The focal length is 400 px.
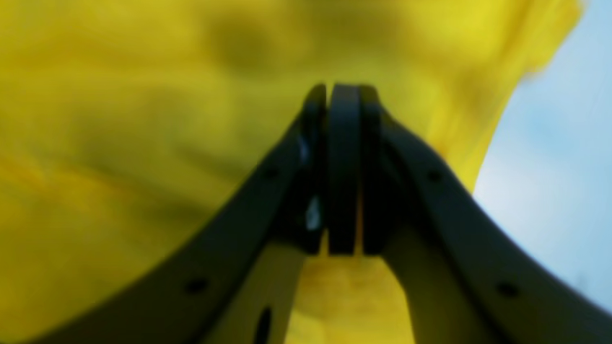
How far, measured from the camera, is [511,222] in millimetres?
169

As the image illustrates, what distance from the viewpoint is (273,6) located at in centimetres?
17.0

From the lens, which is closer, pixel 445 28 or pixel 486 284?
pixel 486 284

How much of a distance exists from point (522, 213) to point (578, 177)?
2.8 centimetres

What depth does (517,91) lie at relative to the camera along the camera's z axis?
154 millimetres

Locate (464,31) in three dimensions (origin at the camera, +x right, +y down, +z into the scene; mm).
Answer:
(66, -59, 156)

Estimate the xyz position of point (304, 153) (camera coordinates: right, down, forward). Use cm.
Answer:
(0.0, -0.4, 9.1)

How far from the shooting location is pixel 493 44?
0.15 m

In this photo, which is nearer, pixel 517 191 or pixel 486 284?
pixel 486 284

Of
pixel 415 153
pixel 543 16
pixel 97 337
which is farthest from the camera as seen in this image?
pixel 543 16

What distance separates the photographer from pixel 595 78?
14.6cm

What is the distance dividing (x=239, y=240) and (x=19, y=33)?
0.596 ft

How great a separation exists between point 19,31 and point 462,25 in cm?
19.5

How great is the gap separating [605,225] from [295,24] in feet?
0.53

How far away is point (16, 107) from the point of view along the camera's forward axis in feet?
0.64

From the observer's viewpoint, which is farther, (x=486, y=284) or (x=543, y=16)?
(x=543, y=16)

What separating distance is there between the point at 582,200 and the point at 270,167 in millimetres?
147

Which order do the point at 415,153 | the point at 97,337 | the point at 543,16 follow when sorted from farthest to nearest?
1. the point at 543,16
2. the point at 415,153
3. the point at 97,337

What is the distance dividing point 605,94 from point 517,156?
1.68 inches

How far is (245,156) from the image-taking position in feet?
0.55

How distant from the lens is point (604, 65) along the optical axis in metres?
0.14

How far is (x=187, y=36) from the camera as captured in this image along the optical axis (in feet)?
0.58

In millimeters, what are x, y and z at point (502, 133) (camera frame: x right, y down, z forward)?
(84, -16, 160)
